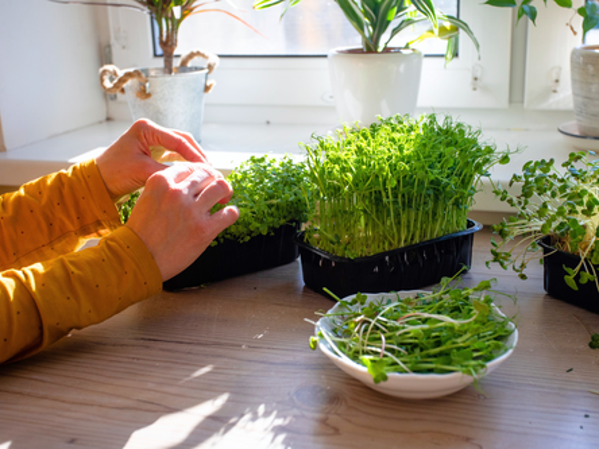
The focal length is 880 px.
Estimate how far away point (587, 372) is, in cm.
76.1
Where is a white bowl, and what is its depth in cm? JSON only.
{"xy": [409, 379], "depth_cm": 69.8}
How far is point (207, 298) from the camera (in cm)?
91.4
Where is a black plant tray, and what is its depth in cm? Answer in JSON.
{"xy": [389, 264], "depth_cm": 87.6}
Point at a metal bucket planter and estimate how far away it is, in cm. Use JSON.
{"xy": [165, 92], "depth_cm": 121.9}
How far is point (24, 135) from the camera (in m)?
1.315
